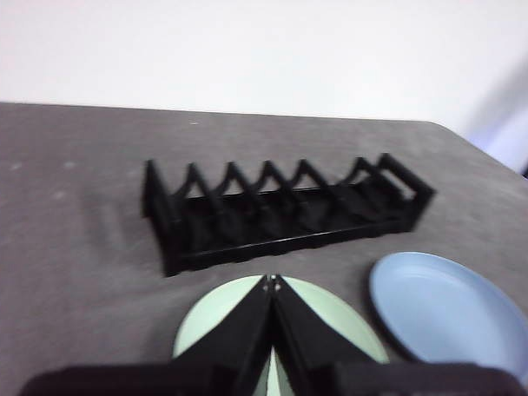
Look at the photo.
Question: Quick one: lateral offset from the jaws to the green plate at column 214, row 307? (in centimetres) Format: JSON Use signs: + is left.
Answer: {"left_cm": 5.7}

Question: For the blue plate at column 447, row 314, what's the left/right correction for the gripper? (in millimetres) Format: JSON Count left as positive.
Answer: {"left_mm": -218}

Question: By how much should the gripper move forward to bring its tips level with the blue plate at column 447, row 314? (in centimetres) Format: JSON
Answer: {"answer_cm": 29.8}

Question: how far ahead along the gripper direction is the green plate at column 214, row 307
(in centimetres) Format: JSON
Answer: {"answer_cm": 21.5}

